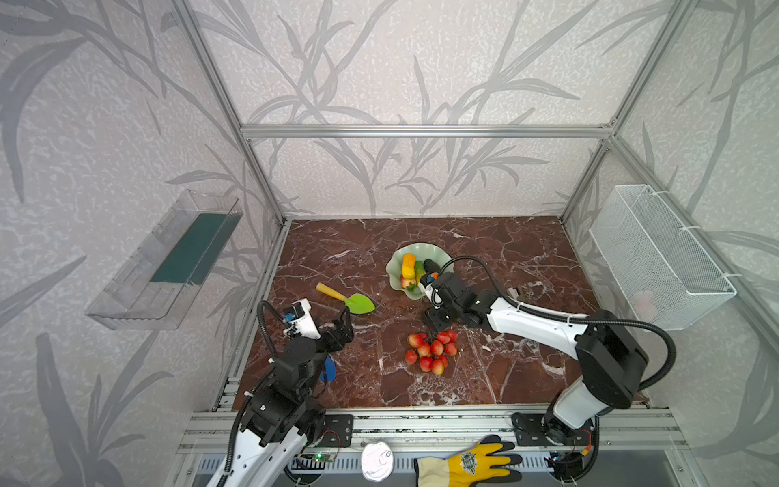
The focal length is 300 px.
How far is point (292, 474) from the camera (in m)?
0.705
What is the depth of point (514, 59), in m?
0.831
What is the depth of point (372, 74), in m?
0.858
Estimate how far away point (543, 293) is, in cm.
101.9
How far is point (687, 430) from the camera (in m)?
0.746
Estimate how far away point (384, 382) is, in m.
0.832
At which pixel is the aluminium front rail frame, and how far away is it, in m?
(633, 450), 0.739 m
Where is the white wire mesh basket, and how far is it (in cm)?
(655, 283), 80.2 cm
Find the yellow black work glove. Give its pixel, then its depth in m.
(483, 464), 0.693 m
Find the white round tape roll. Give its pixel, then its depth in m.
(377, 457), 0.672 m
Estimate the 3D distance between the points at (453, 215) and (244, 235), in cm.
79.9
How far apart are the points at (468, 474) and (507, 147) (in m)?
0.959
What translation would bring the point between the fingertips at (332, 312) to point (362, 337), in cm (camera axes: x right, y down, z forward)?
5.0, 11.4, 16.1
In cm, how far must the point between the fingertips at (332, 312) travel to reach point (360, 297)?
24.7
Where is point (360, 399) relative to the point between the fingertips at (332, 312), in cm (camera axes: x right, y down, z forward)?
6.0, 24.8, 5.6
